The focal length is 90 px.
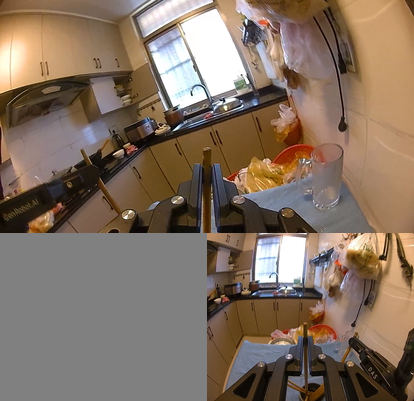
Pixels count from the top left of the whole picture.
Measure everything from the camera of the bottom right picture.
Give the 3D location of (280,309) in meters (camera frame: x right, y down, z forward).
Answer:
(-0.457, -0.117, 1.346)

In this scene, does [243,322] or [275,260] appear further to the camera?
[275,260]

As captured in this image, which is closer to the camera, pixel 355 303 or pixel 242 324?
pixel 355 303

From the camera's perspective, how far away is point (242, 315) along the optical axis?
4.016 feet

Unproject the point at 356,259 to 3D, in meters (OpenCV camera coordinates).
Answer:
(0.249, -0.302, 0.364)

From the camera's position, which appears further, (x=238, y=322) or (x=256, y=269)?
(x=256, y=269)

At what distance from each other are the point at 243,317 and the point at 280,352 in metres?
1.275

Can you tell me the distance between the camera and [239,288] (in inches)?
44.13

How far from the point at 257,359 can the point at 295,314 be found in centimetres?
109.3

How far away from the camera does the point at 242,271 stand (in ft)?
4.241

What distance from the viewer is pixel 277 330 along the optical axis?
2.811 ft

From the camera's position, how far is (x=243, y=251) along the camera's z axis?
43.19 inches

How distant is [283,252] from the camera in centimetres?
146.6

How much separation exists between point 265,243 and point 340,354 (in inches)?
90.57

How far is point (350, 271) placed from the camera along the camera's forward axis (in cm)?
52.1

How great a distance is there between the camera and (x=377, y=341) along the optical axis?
1.445 feet

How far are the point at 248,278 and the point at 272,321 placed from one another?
107.5 cm

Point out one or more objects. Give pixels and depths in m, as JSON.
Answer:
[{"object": "table", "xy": [252, 354], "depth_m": 0.394}]
